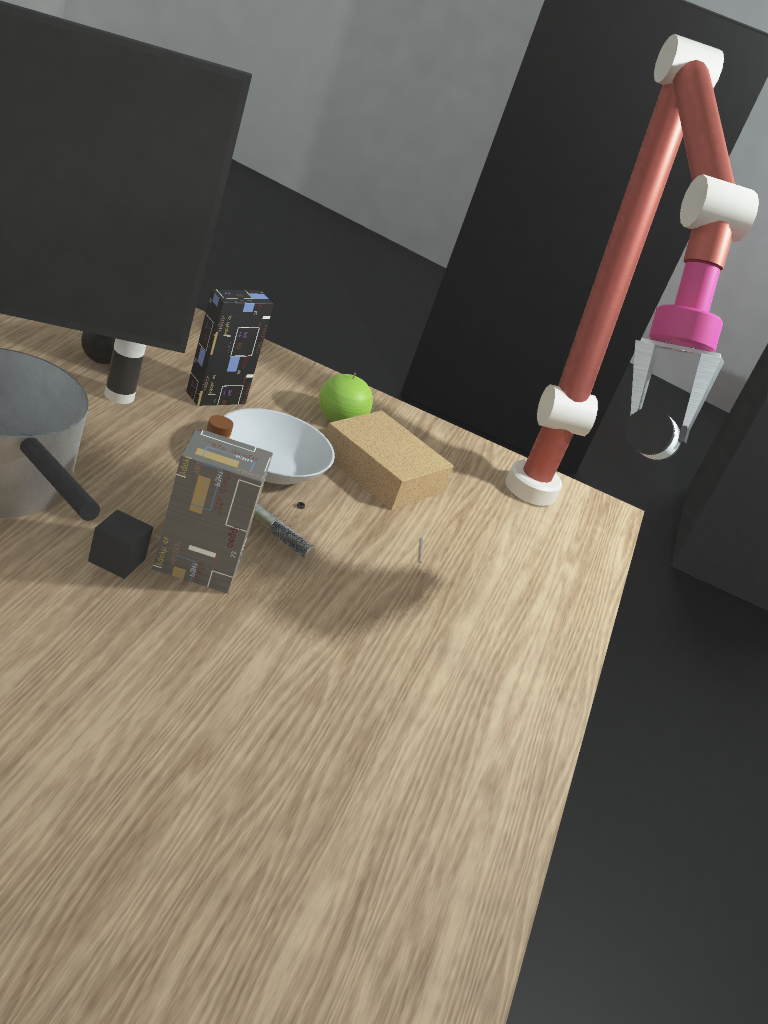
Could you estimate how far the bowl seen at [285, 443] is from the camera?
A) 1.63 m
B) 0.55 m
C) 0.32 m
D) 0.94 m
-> A
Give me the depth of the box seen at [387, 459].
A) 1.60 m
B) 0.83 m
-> A
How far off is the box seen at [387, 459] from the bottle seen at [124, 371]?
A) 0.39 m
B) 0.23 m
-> A
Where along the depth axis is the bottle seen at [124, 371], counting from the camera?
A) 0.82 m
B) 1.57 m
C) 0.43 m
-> B
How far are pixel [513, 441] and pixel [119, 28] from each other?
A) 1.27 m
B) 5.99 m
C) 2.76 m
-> C
